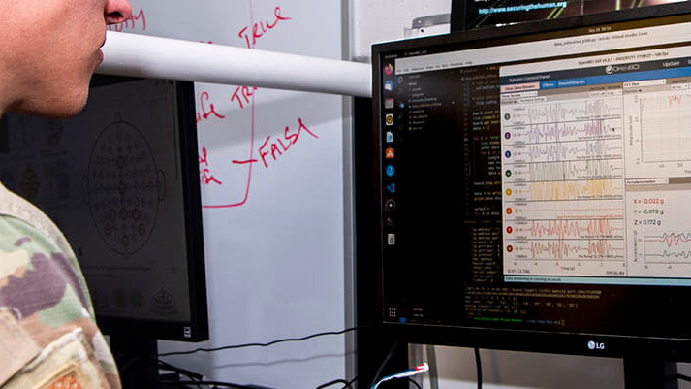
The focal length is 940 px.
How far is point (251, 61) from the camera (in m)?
1.291
